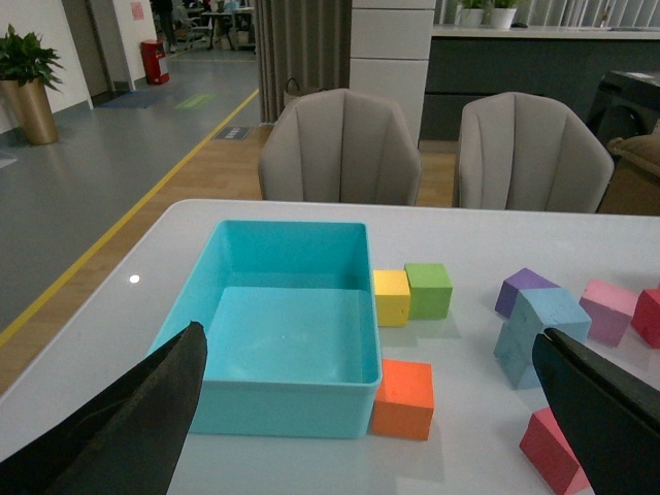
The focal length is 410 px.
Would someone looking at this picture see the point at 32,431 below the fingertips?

Yes.

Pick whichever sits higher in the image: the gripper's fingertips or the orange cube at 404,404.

The gripper's fingertips.

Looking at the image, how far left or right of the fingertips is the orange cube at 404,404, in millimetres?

67 mm to the right.

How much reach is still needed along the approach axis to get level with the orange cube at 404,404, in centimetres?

20.4 cm.

